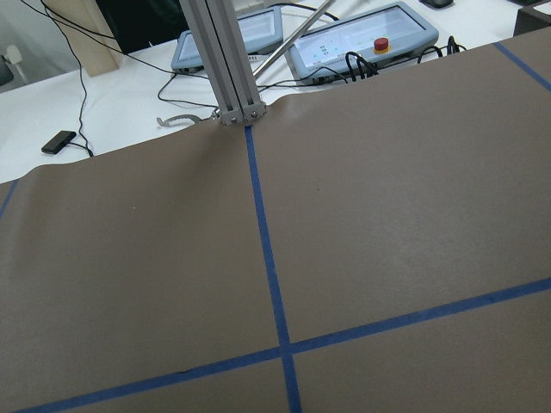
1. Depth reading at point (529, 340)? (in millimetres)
314mm.
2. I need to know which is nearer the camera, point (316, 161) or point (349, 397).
Point (349, 397).
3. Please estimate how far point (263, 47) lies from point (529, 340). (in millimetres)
859mm.
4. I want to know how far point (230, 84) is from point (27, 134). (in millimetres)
711mm.
